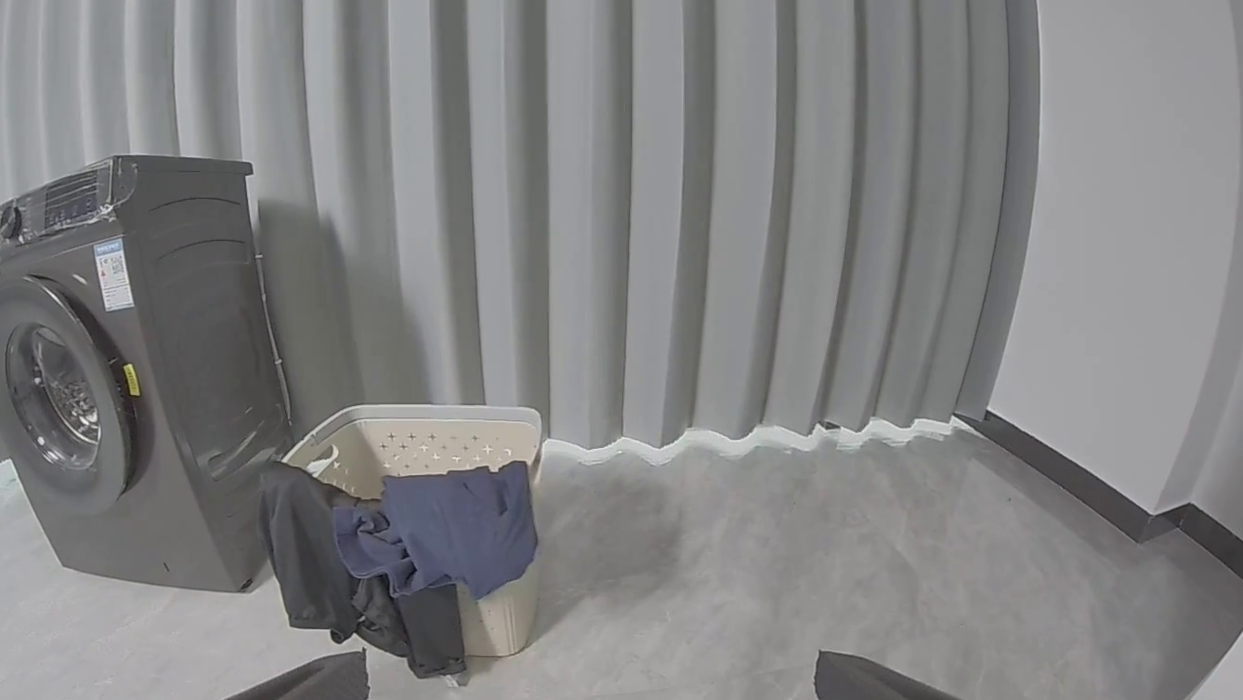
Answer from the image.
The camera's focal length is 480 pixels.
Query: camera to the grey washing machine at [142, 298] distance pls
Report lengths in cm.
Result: About 60.0 cm.
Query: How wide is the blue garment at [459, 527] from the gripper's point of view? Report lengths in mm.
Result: About 132 mm.
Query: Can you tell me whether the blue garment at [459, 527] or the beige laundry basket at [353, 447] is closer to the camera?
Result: The blue garment.
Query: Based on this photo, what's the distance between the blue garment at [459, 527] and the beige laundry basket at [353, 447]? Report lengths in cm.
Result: About 41.6 cm.
